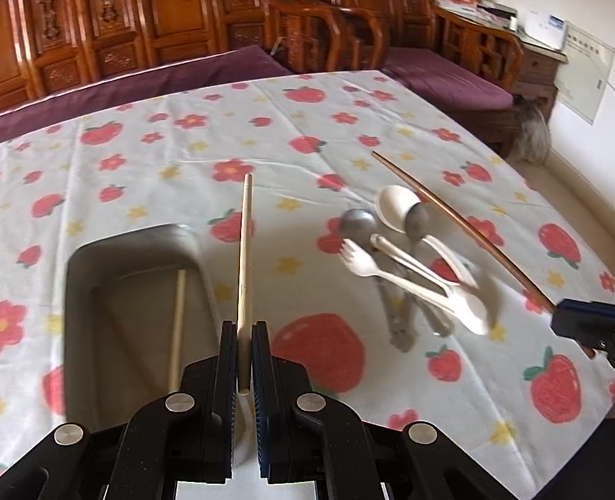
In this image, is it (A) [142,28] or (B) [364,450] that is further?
(A) [142,28]

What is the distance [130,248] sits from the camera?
301 mm

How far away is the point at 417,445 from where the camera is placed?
2.63 inches

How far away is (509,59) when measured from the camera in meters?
1.099

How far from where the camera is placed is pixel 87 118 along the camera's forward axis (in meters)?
0.561

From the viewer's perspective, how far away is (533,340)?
0.313m

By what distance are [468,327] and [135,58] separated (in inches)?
50.85

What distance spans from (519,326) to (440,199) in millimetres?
198

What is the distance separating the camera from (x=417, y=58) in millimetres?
1233

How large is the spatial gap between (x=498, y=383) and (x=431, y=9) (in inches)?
65.95

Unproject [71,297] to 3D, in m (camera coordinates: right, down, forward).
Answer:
(-0.196, 0.042, 0.251)

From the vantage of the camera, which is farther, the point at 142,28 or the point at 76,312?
the point at 142,28

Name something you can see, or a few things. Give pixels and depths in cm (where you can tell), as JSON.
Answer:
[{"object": "metal tray", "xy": [78, 313], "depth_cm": 25.7}, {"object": "strawberry-print cloth", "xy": [13, 208], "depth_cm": 38.0}, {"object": "pale wooden chopstick", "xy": [246, 254]}]

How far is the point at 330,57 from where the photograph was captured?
32.41 inches

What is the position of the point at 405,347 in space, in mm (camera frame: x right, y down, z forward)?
(89, 85, 303)

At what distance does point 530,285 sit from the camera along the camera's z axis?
0.360m

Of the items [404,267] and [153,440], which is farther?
[404,267]

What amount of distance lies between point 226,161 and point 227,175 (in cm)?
3.3
